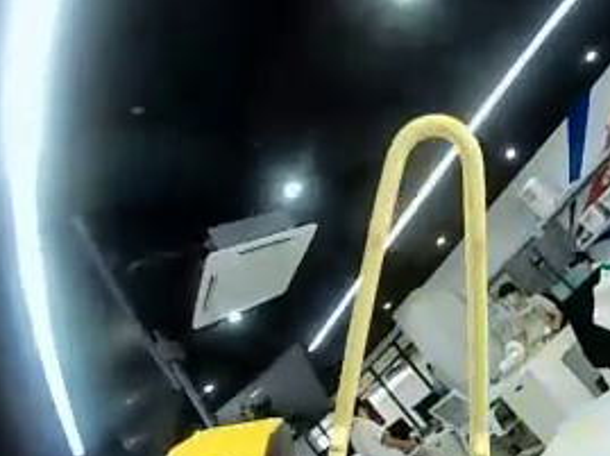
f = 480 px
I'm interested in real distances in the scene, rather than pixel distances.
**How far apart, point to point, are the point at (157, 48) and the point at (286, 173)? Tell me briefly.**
~1.42 m

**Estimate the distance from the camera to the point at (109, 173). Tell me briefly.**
Looks like 2.64 m.

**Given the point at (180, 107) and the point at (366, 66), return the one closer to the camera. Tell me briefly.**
That's the point at (180, 107).

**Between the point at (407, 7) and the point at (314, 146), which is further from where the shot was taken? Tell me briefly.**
The point at (314, 146), I'd say.

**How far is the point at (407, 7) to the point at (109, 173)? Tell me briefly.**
About 2.03 m.

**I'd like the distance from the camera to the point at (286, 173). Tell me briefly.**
Estimated at 3.37 m.

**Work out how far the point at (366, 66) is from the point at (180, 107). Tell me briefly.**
Just about 1.22 m.

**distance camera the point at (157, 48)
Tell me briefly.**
About 2.20 m.

